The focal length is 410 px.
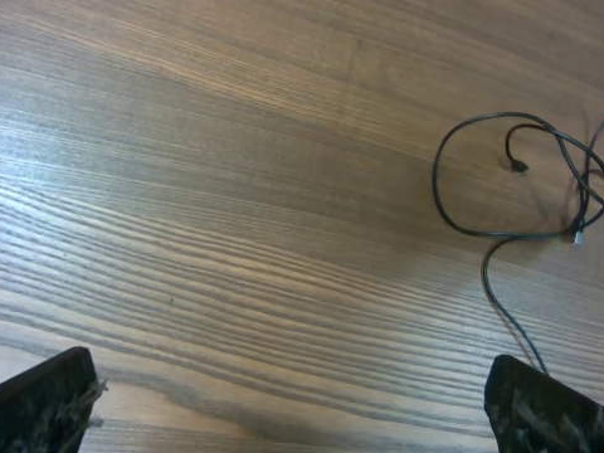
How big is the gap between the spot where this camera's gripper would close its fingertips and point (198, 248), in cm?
24.6

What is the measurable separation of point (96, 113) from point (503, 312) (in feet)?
1.330

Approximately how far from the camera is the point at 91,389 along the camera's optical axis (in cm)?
9.4

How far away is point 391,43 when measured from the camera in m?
0.408

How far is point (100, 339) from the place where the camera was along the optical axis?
0.298 metres

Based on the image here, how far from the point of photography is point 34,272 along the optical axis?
0.293 meters

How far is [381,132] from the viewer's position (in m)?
0.389

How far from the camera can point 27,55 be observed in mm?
313

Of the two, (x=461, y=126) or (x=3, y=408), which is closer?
(x=3, y=408)

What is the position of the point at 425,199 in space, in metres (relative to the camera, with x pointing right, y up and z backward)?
(0.118, 0.026, -0.390)

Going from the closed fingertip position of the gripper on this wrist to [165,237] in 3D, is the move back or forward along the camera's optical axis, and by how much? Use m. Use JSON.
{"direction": "forward", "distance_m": 0.226}

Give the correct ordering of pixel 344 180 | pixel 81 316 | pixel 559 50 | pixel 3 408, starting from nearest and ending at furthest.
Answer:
pixel 3 408, pixel 81 316, pixel 344 180, pixel 559 50

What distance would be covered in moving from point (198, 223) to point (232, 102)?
0.361 ft

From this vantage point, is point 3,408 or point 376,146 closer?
point 3,408

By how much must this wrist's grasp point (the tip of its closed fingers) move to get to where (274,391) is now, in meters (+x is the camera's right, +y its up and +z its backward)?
(-0.020, -0.099, -0.231)

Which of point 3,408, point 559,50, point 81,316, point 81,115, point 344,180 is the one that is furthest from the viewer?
point 559,50

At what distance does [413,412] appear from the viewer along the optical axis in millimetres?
355

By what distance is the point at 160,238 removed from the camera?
1.049 ft

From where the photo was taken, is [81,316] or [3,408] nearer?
[3,408]

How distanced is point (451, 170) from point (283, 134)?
0.170 metres

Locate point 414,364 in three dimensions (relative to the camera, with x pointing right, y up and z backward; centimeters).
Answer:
(10.0, -12.2, -36.2)

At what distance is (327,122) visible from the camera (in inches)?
14.76

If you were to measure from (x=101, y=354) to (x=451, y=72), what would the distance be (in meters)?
0.414

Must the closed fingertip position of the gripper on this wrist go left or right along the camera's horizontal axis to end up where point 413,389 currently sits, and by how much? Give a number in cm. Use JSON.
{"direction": "right", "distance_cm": 10.0}

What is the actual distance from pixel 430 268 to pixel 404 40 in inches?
9.04

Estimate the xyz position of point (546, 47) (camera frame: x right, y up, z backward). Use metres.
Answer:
(0.279, 0.204, -0.465)

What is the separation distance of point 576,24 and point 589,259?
0.919 feet
